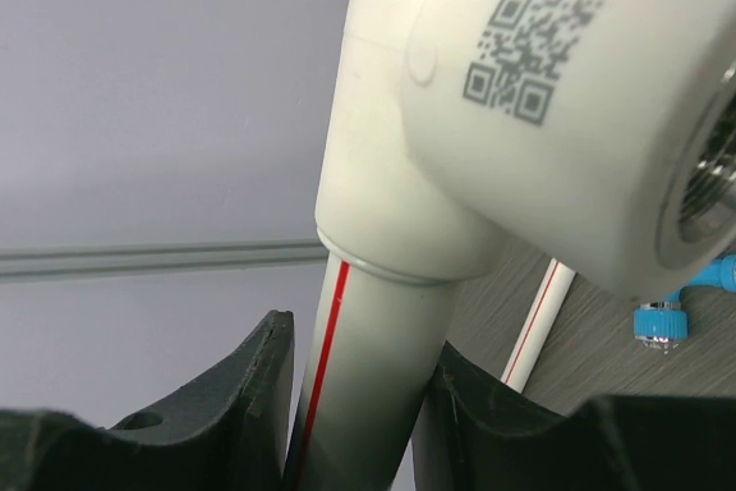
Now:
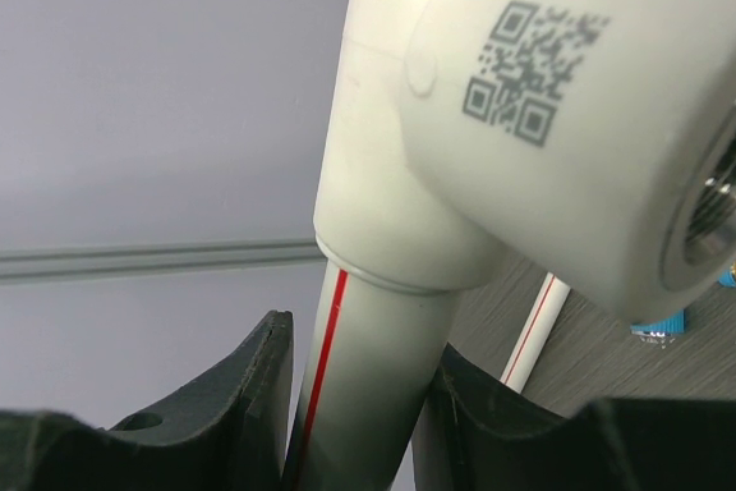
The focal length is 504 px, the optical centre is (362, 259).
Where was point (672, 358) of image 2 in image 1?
[675, 364]
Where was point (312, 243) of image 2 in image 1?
[314, 243]
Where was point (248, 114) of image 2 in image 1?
[250, 114]
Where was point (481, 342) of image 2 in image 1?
[481, 345]
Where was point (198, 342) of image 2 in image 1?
[198, 342]
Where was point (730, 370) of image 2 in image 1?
[733, 376]
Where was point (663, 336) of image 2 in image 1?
[666, 342]
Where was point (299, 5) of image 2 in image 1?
[302, 6]
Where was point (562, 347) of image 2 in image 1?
[564, 351]
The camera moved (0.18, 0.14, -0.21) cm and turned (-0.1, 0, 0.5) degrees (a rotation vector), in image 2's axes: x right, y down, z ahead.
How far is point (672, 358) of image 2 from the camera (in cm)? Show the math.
In image 1: (675, 364)
Lens distortion: small
Corrected for the turn = (675, 364) rotated by (0.1, 0, -0.5) degrees = (676, 360)
Parallax in x = 676 - 672 = 4 px, too small to triangulate
Depth ≈ 40.9 cm
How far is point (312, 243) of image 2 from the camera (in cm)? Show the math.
In image 1: (314, 243)
Lens distortion: small
Corrected for the turn = (314, 243) rotated by (0.1, 0, -0.5) degrees = (314, 243)
Parallax in x = 314 - 312 = 2 px, too small to triangulate
Depth ≈ 79.5 cm
